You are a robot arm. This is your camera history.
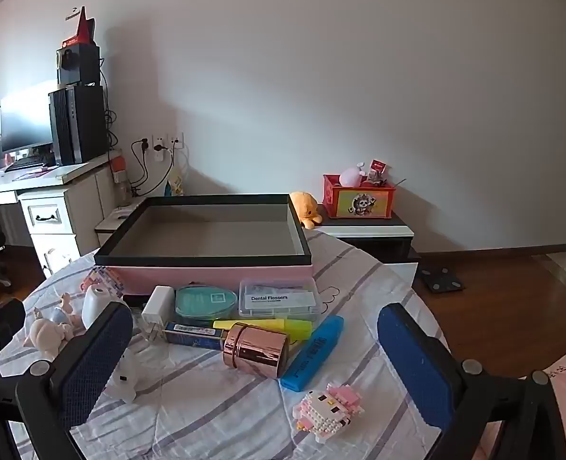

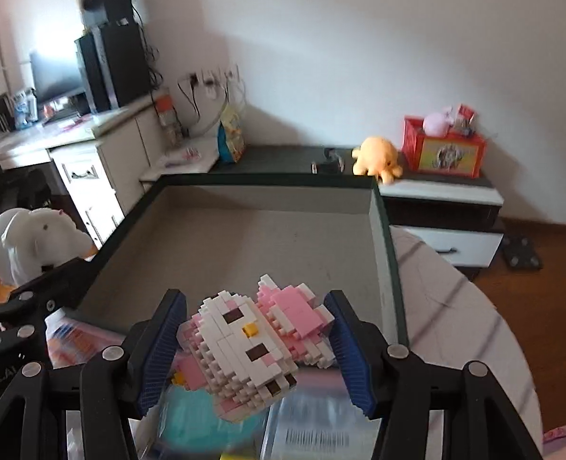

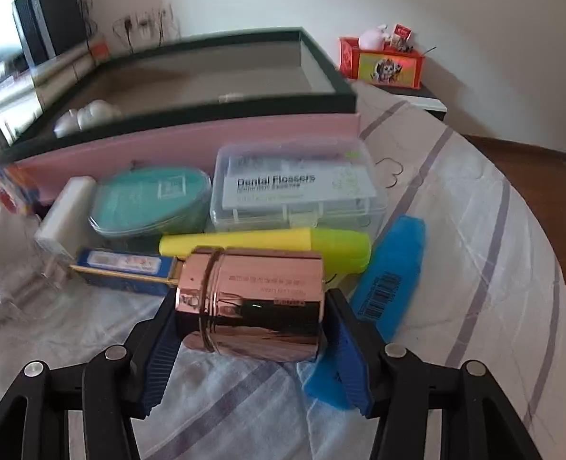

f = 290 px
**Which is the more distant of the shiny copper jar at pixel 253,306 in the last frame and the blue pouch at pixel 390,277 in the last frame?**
the blue pouch

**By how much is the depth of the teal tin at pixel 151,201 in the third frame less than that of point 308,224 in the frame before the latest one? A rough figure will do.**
21 centimeters

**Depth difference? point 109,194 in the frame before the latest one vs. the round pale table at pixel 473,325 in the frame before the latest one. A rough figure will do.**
around 76 centimeters

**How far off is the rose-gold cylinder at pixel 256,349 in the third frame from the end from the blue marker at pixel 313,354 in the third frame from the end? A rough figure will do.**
around 6 centimeters

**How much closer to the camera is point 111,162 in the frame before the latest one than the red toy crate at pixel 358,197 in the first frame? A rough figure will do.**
43 centimeters

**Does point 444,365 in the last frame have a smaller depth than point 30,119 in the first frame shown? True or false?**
true

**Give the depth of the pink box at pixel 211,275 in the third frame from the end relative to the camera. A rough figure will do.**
around 34 centimeters

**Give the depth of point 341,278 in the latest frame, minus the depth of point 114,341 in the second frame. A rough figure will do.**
-5 centimeters

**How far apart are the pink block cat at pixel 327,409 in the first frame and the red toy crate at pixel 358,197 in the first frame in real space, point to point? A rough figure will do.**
around 125 centimeters

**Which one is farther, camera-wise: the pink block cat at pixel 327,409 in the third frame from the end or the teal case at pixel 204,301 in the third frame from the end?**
the teal case

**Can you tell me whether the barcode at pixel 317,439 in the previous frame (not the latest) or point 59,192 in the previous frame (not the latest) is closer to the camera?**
the barcode at pixel 317,439 in the previous frame (not the latest)

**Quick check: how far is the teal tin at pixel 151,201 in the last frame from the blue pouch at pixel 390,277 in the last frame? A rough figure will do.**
around 13 centimeters

